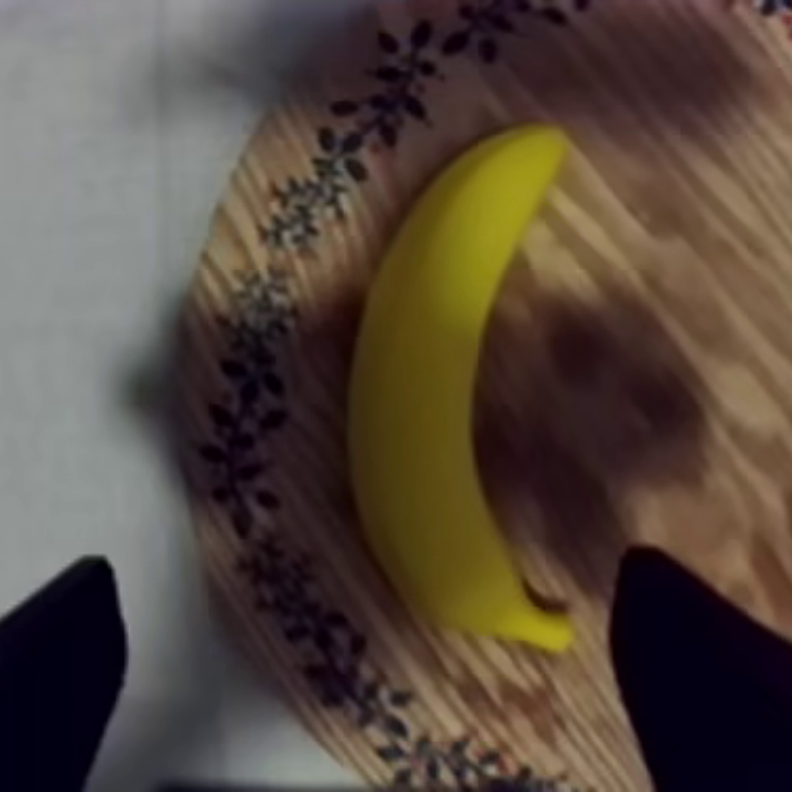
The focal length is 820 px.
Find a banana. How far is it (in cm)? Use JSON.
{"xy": [434, 403], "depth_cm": 20.2}
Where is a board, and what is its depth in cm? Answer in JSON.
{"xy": [788, 359], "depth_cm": 23.1}
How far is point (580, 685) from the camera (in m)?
0.241
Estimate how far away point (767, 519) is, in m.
0.237
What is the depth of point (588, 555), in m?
0.238
